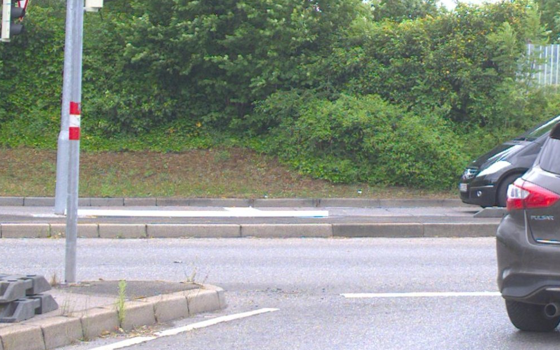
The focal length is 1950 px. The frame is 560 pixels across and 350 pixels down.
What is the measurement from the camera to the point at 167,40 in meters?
32.9

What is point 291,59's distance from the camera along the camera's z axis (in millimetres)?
32579

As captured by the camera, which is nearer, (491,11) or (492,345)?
(492,345)

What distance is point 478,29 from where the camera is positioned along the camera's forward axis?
1275 inches

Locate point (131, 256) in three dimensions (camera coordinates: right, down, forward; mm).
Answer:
(-1402, 762, 18441)

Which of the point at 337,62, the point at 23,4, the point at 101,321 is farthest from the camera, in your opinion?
the point at 337,62

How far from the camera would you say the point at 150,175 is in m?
31.5

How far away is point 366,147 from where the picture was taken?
31812 millimetres

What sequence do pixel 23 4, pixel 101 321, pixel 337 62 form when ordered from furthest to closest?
pixel 337 62, pixel 23 4, pixel 101 321

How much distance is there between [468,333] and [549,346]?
71 cm

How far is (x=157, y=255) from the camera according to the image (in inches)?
730

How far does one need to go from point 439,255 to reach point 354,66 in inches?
537

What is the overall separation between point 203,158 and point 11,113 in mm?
3400

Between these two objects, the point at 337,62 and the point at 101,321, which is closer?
the point at 101,321

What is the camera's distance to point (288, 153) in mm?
32251

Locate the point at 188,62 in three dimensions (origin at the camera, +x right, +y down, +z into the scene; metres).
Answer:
(-1.54, -1.87, 32.57)

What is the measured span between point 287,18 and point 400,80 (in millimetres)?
2202

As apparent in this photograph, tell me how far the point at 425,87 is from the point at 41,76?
21.6ft

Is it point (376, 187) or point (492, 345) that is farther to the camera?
point (376, 187)

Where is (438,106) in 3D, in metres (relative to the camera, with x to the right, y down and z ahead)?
(2.62, -1.13, 32.23)

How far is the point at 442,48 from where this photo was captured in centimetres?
3232

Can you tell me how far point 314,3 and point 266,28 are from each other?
925 mm

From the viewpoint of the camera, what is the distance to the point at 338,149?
31.9m
